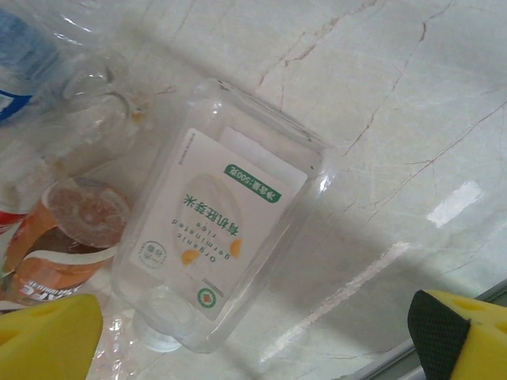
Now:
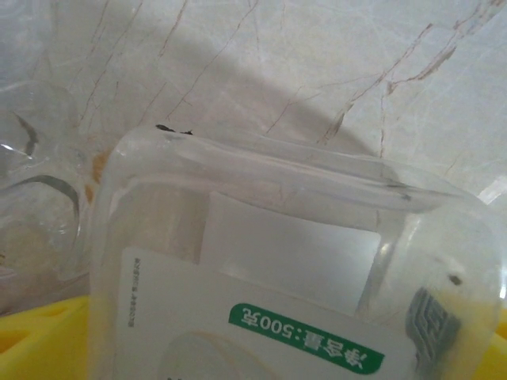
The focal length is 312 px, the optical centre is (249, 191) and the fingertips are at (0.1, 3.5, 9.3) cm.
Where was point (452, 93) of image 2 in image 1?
[315, 67]
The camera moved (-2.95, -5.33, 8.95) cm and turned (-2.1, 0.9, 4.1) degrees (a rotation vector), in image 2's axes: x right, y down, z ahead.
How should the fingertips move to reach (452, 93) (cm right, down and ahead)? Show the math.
Match in image 1: (315, 67)
Lens distortion: small
Corrected for the turn = (315, 67) rotated by (2.1, -0.9, -4.1) degrees = (301, 50)
Parallax in x = 301 − 452 = -151 px
Pixels from centre = 301 − 249 = 52 px
Depth = (focal length × move right − pixels from centre × move ahead) / parallax = (312 × (-2.95) − 52 × 8.95) / (-151) = (-920.4 − 465.4) / (-151) = -1385.8 / (-151) = 9.2 cm
Right of the camera = (x − centre x) × depth / focal length = (452 − 249) × 9.2 / 312 = 6.0 cm
Down from the camera = (y − centre y) × depth / focal length = (93 − 191) × 9.2 / 312 = -2.9 cm
From the fingertips = (right, down, depth) − fingertips = (6.0, -2.9, 9.2) − (0.1, 3.5, 9.3) = (5.9, -6.4, -0.1) cm
Would the fingertips close on that exact spot? no
